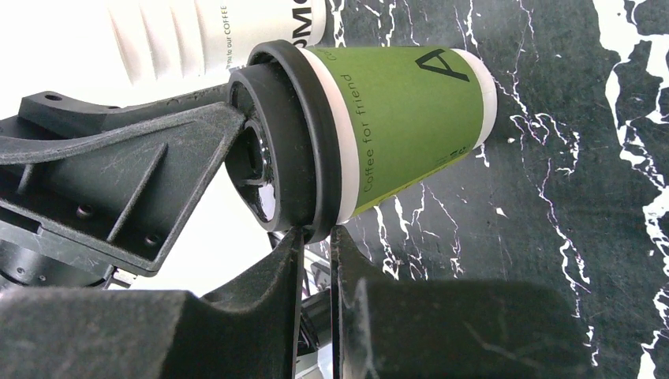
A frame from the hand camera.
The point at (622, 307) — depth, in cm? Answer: 15.4 cm
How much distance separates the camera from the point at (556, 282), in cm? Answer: 17.9 cm
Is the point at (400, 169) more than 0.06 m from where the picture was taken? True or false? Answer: true
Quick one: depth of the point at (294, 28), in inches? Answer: 10.9 in
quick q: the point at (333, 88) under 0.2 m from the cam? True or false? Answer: true
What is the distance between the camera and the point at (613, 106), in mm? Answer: 134 mm
